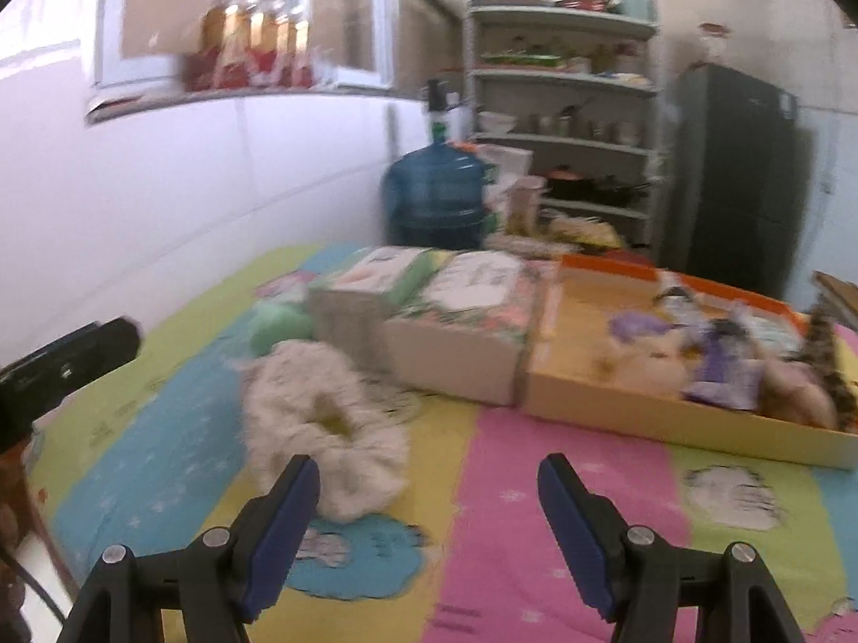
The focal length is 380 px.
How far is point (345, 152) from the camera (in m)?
0.760
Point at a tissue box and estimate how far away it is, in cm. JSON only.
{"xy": [458, 338], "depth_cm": 22.4}
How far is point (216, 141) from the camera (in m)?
0.420
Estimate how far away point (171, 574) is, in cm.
5.8
